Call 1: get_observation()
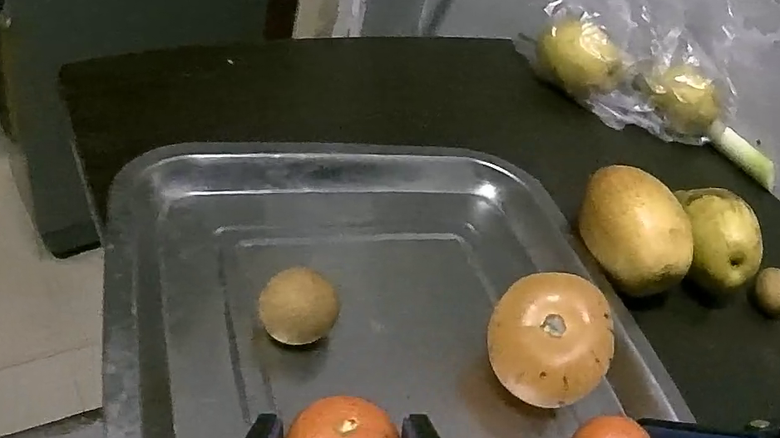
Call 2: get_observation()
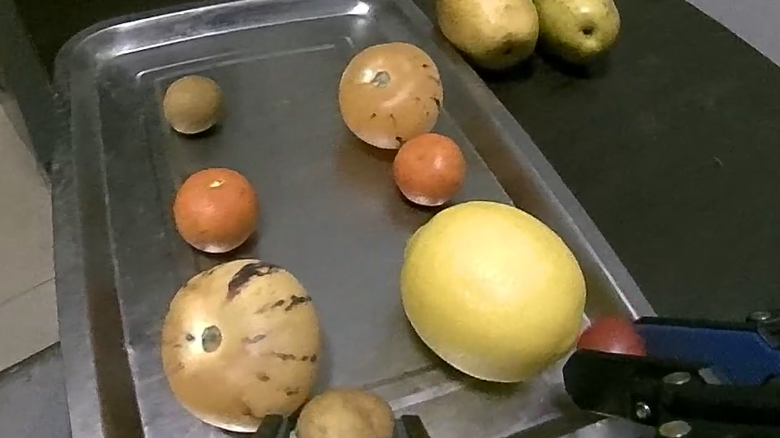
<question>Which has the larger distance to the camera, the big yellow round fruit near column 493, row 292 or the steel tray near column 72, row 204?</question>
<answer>The steel tray.</answer>
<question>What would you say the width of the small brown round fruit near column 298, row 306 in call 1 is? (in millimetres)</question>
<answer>27 mm.</answer>
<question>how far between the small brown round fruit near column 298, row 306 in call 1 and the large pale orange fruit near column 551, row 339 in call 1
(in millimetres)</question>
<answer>86 mm.</answer>
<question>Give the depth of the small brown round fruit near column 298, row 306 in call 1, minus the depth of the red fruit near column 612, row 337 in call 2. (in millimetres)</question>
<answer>29 mm.</answer>
